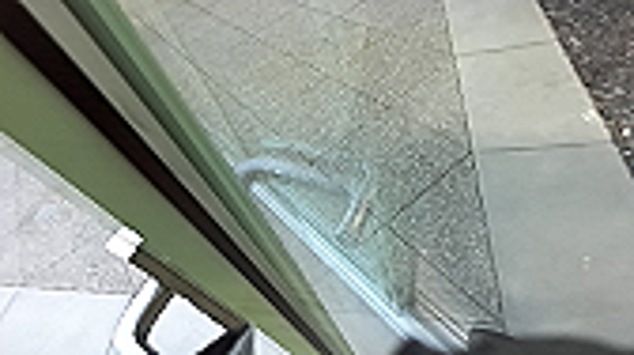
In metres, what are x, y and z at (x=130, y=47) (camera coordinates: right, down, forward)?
(-0.108, -0.076, 0.198)

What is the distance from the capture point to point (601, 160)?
1.176 metres

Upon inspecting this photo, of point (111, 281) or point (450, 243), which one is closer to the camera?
point (450, 243)

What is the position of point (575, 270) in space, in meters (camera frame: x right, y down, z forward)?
(0.776, 0.277, 1.013)

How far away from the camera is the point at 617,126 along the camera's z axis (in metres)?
1.237

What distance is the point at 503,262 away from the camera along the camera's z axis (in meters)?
1.083

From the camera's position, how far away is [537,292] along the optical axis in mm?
1011

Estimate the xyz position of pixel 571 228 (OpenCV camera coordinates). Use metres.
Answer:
(0.815, 0.162, 1.078)

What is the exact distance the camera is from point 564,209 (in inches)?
43.91

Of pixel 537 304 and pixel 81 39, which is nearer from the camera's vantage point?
pixel 81 39

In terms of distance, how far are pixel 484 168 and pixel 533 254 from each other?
0.359 meters

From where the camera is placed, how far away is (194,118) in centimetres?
27.1

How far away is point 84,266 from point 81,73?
72.76 inches

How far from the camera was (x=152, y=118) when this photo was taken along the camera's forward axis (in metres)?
0.214

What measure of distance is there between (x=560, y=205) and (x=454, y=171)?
1.133 ft

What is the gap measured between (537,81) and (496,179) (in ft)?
1.807

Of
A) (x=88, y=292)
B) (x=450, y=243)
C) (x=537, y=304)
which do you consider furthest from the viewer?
(x=88, y=292)

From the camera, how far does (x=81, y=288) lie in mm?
1538

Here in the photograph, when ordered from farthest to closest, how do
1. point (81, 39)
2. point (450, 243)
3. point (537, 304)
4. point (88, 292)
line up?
point (88, 292) → point (450, 243) → point (537, 304) → point (81, 39)

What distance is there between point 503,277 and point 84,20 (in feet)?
3.935

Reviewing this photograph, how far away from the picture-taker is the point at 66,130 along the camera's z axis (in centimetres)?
17.1

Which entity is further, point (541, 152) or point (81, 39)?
point (541, 152)

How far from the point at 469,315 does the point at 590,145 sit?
30.36 inches
